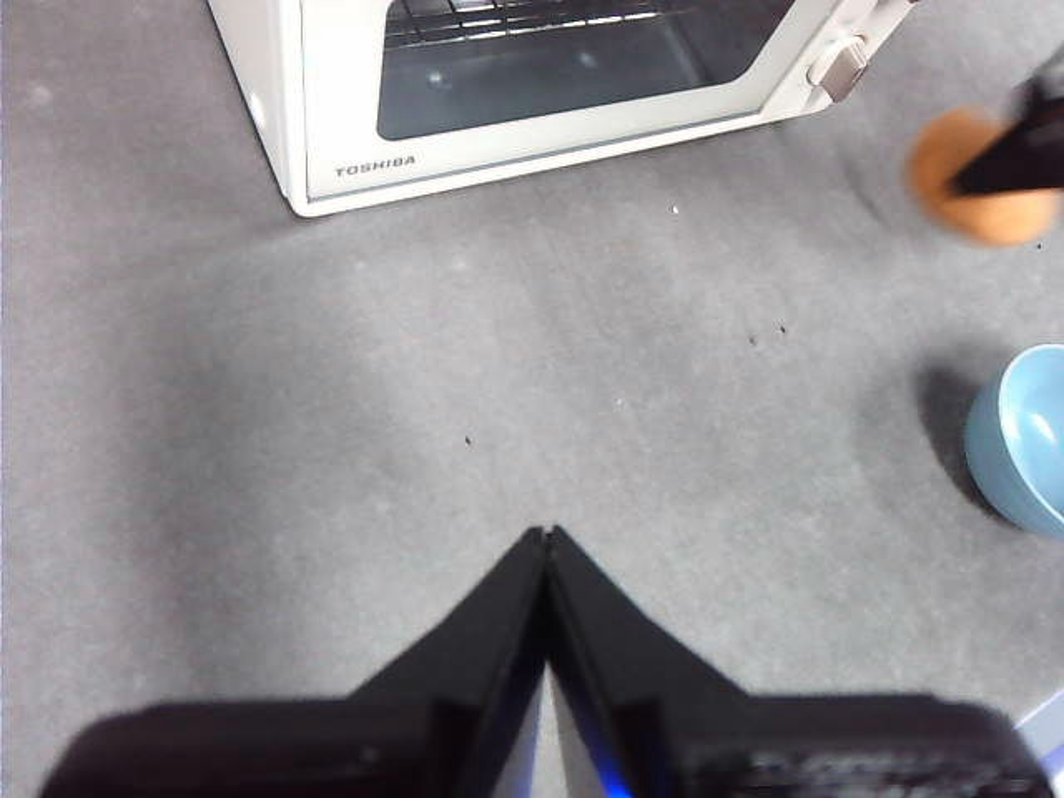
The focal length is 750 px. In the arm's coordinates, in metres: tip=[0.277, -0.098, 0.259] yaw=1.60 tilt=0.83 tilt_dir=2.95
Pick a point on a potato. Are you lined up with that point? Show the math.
Potato: pixel (941, 160)
Where the gripper would land if it went straight down: (419, 697)
Offset right in the image ≈ 0.267 m
Offset up in the image ≈ 0.281 m
Image right, in the arm's axes = (cos(yaw), sin(yaw)) = (cos(1.60), sin(1.60)) = (-0.029, 1.000)
Image up, in the arm's axes = (-sin(yaw), cos(yaw)) = (-1.000, -0.029)
Move = offset right × image right + offset up × image up = 0.267 × (-0.029, 1.000) + 0.281 × (-1.000, -0.029) = (-0.289, 0.259) m
New position = tip + move = (0.277, -0.098) + (-0.289, 0.259) = (-0.012, 0.161) m
Length of the move = √((-0.289)² + 0.259²) = 0.388 m
Lined up (within 0.02 m)? 0.388 ≥ 0.02, so no
